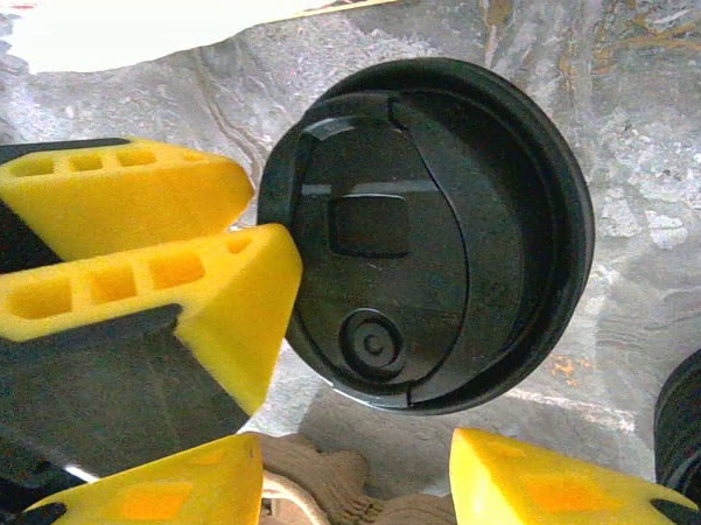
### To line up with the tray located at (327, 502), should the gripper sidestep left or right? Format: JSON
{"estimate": "left"}

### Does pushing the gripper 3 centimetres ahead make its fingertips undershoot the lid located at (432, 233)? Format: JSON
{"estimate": false}

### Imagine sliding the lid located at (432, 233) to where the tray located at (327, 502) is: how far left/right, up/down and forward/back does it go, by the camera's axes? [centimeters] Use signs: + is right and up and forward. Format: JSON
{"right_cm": -2.8, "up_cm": -11.7, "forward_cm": 12.7}

